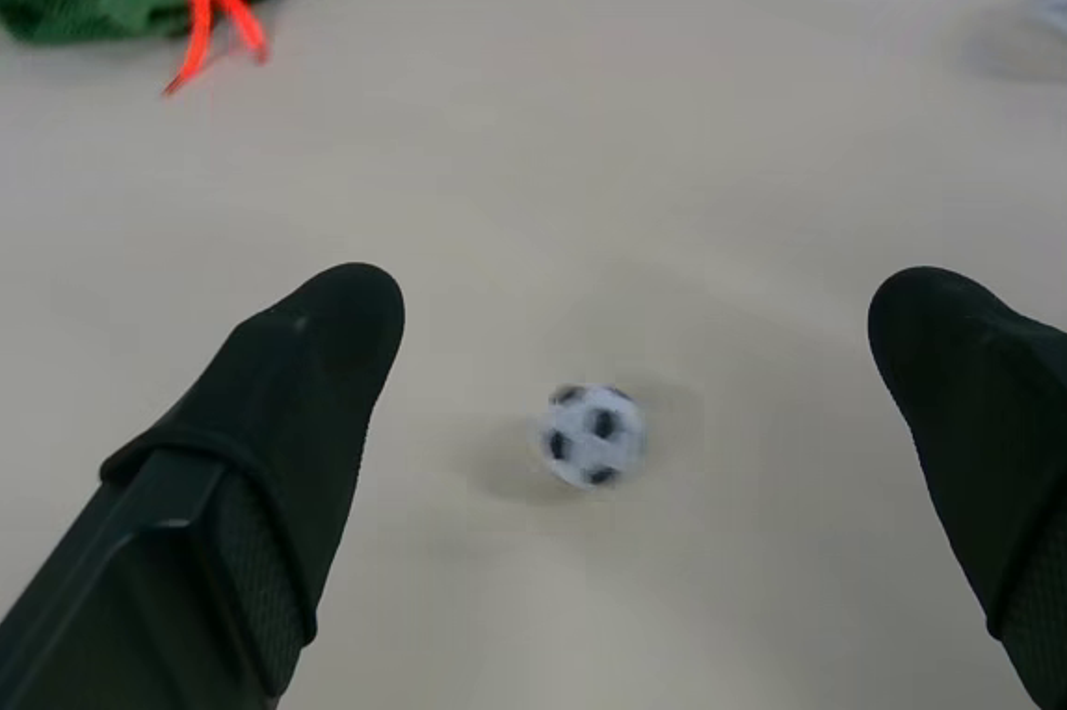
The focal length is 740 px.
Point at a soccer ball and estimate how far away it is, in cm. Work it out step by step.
Location: (592, 435)
Endpoints: (538, 436), (644, 436)
Apparent size = 644 - 538 = 106 px
Actual size ≈ 2.2 cm
Depth = focal length * actual size / apparent size = 740 * 2.2 / 106 = 15.4 cm
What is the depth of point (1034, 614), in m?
0.068
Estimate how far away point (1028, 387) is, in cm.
7.0
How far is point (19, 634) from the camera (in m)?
0.051
